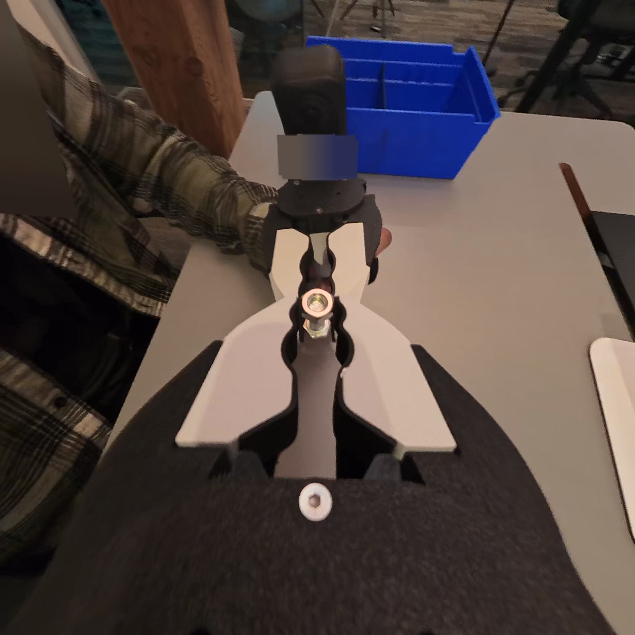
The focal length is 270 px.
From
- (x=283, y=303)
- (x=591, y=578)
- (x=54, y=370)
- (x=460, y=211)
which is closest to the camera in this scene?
(x=283, y=303)

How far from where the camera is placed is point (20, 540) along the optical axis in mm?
267

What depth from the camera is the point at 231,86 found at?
26.50 inches

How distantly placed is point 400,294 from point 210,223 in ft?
0.882

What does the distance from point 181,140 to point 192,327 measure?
0.240 metres

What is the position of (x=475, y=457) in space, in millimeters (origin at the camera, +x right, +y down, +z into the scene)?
(36, 32, 61)

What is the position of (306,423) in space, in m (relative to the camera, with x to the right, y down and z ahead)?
(-0.011, 0.112, 0.281)

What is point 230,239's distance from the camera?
0.356 m

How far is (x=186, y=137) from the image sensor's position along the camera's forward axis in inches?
13.56

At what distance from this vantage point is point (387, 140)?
15.56 inches

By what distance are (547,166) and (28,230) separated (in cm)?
73.5

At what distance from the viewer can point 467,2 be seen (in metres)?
2.862

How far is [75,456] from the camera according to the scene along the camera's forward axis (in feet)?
0.990

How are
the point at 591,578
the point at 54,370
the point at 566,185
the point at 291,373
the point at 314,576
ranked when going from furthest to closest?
1. the point at 566,185
2. the point at 54,370
3. the point at 591,578
4. the point at 291,373
5. the point at 314,576

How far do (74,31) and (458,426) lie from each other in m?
3.916

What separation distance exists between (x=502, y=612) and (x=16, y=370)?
0.376 m

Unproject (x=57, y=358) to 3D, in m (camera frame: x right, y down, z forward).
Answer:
(-0.281, 0.044, 0.288)

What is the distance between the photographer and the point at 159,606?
38 millimetres

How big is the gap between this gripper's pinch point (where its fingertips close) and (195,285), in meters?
0.267

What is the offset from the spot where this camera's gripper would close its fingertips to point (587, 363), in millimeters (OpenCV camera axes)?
(318, 64, 171)

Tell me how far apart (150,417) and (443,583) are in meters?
0.069

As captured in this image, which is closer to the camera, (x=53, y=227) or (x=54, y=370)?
(x=53, y=227)

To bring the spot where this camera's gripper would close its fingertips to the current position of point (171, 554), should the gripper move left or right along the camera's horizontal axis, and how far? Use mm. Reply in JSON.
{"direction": "left", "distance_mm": 23}

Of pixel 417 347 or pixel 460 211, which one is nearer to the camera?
pixel 417 347

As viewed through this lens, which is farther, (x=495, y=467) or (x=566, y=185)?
(x=566, y=185)

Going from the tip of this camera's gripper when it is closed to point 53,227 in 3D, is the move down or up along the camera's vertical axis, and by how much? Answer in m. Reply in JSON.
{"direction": "up", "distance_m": 0.079}

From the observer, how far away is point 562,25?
261.9cm
